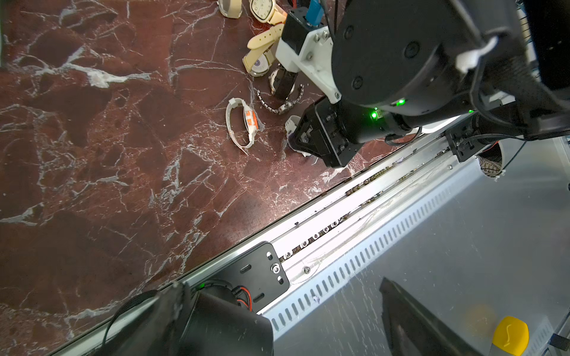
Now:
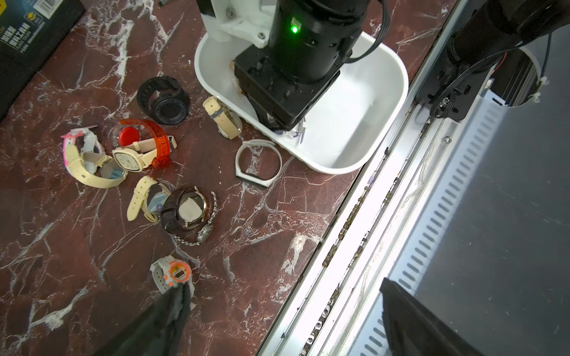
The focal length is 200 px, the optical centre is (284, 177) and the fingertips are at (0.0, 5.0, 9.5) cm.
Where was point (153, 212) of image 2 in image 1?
[251, 64]
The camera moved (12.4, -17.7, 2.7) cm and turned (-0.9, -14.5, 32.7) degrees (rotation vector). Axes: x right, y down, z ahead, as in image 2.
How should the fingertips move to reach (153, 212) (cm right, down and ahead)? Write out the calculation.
Match in image 1: (251, 64)
Lens distortion: small
Without the rotation = (251, 64) rotated by (0.9, 14.5, -32.7) degrees = (245, 86)
Parallax in y = 86 - 212 = -126 px
Pixels from centre = 86 - 177 = -91 px
Depth = (focal length * move down - pixels from centre * move ahead) / parallax = (200 * (-17.7) - (-91) * 2.7) / (-126) = (-3540 - (-245.7)) / (-126) = -3294.3 / (-126) = 26.1 cm
Right of the camera ≈ -17.2 cm
Down from the camera ≈ 4.3 cm
Offset = (right, down, depth) - fingertips = (-17.2, 4.3, 26.1) - (0.0, 5.0, 9.5) = (-17.2, -0.7, 16.6) cm
Would the fingertips close on that exact spot? no
